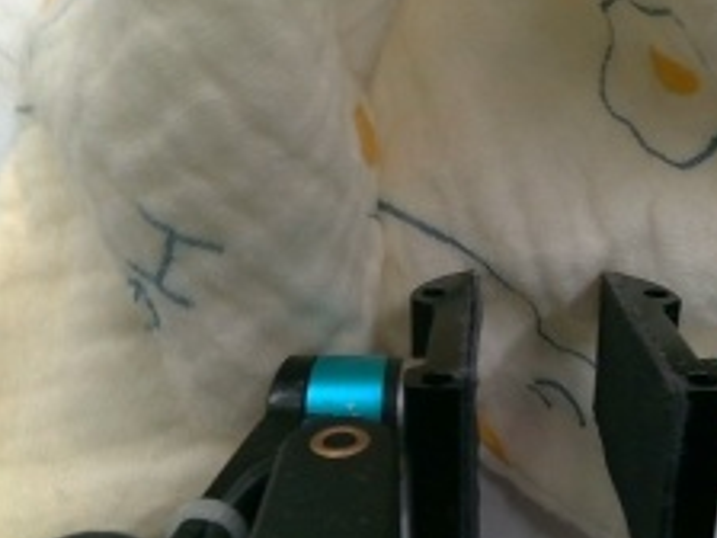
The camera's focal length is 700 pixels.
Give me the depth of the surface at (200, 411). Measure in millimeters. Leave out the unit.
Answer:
89
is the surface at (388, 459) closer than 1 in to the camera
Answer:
Nope
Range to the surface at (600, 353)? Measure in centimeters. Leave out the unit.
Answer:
9.3
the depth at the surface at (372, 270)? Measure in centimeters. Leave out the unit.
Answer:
9.7
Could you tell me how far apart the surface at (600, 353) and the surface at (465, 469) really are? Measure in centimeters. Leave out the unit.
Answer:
3.2
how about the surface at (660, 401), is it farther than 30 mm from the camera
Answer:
Yep
